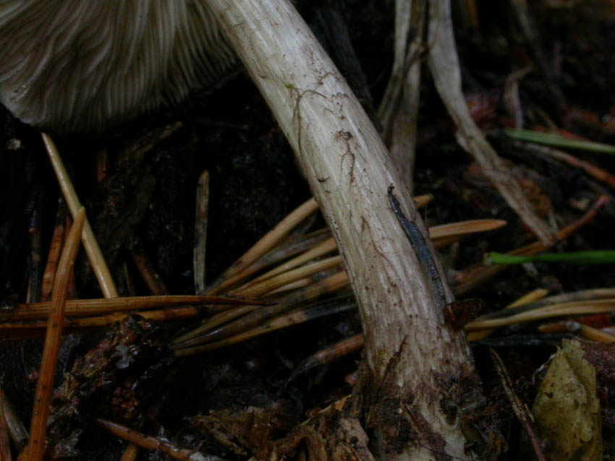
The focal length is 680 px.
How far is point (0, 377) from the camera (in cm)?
6.4
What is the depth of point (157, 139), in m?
0.077
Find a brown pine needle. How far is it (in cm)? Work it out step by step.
Location: (270, 326)
Opposite edges: (175, 355), (353, 301)
Size in the image = sqrt((353 - 175)^2 + (355 - 301)^2) = 186 px
Physical size: about 1.9 cm
Distance from the camera = focal length * physical size / size in the image = 680 * 1.9 / 186 = 6.9 cm
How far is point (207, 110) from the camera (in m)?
0.084
